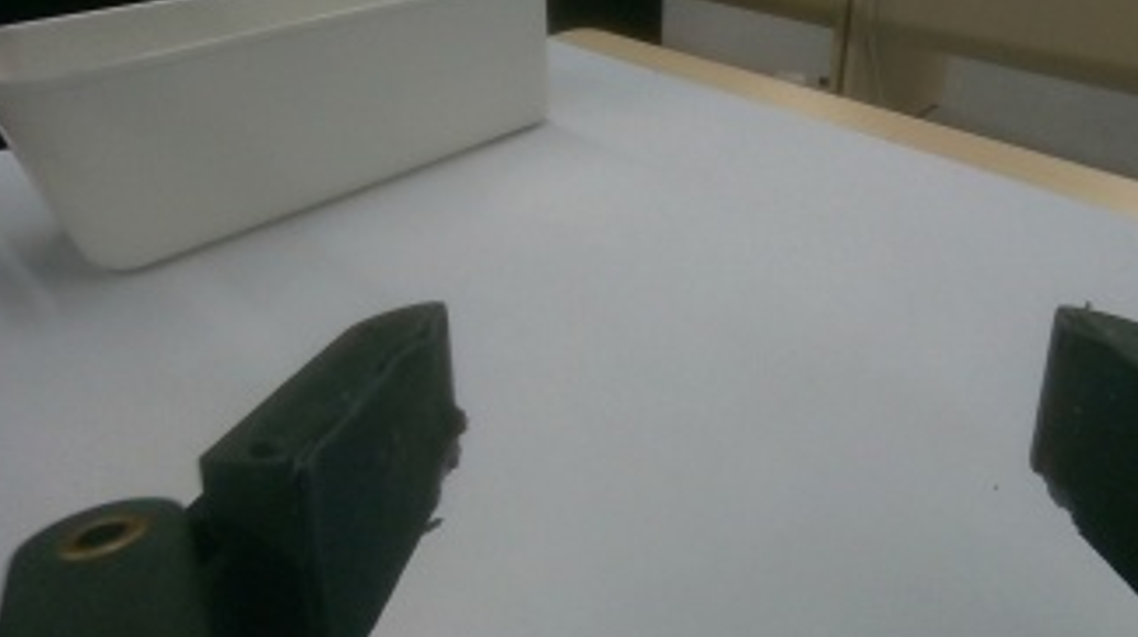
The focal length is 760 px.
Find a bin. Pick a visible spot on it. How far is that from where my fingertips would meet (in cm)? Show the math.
Where the fingertips would meet: pixel (734, 338), depth ≈ 11.2 cm
Bin: pixel (264, 92), depth ≈ 35.8 cm
Forward = object depth - fingertip depth = 35.8 - 11.2 = 24.6 cm
Right of the fingertips ≈ -20.3 cm
Down from the fingertips ≈ -10.2 cm
Total distance = sqrt(forward^2 + right^2 + down^2) = sqrt(24.6^2 + (-20.3)^2 + (-10.2)^2) = 33.5 cm
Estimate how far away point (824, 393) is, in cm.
28.6
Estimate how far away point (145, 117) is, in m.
0.327
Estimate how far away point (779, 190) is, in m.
0.418
